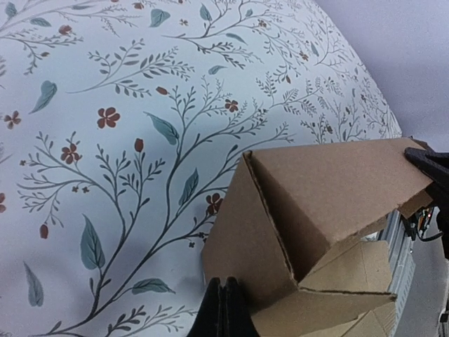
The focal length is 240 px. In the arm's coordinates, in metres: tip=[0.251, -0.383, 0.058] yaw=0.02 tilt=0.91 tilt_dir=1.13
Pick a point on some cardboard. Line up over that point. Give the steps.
Cardboard: at (298, 208)
Going straight down, the gripper lands at: (178, 275)
Gap right in the image ≈ 0.005 m
Gap up in the image ≈ 0.030 m
Image right, in the arm's axes = (cos(yaw), sin(yaw)) = (cos(0.02), sin(0.02)) = (1.000, 0.020)
Image up, in the arm's axes = (-sin(yaw), cos(yaw)) = (-0.020, 1.000)
Move = gap right * image right + gap up * image up = 0.005 * (1.000, 0.020) + 0.030 * (-0.020, 1.000) = (0.004, 0.030) m
Goal = tip + move = (0.251, -0.383) + (0.004, 0.030) = (0.255, -0.353) m
Length of the move = sqrt(0.004^2 + 0.030^2) = 0.030 m
Lined up before moving (within 0.02 m)? 0.030 >= 0.02, so no
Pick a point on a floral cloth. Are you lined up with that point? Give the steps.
Floral cloth: at (136, 101)
Going straight down, the gripper lands at: (178, 275)
Gap right in the image ≈ -0.040 m
Gap up in the image ≈ 0.117 m
Image right, in the arm's axes = (cos(yaw), sin(yaw)) = (cos(0.02), sin(0.02)) = (1.000, 0.020)
Image up, in the arm's axes = (-sin(yaw), cos(yaw)) = (-0.020, 1.000)
Move = gap right * image right + gap up * image up = -0.040 * (1.000, 0.020) + 0.117 * (-0.020, 1.000) = (-0.042, 0.116) m
Goal = tip + move = (0.251, -0.383) + (-0.042, 0.116) = (0.209, -0.267) m
Length of the move = sqrt((-0.042)^2 + 0.116^2) = 0.123 m
Lined up (within 0.02 m)? 0.123 >= 0.02, so no
